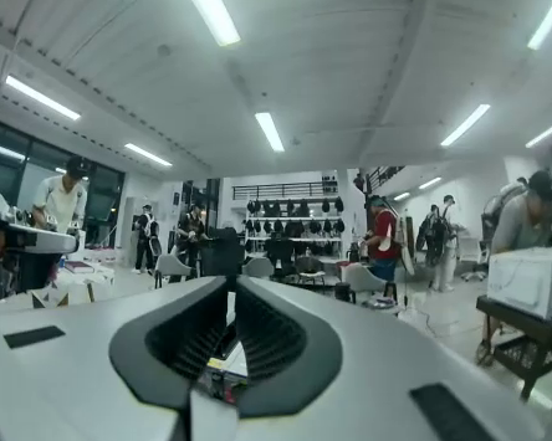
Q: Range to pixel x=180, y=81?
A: Roughly 1.77 m
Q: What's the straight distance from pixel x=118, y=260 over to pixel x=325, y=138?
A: Roughly 5.63 m
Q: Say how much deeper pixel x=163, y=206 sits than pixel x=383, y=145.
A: Roughly 0.68 m
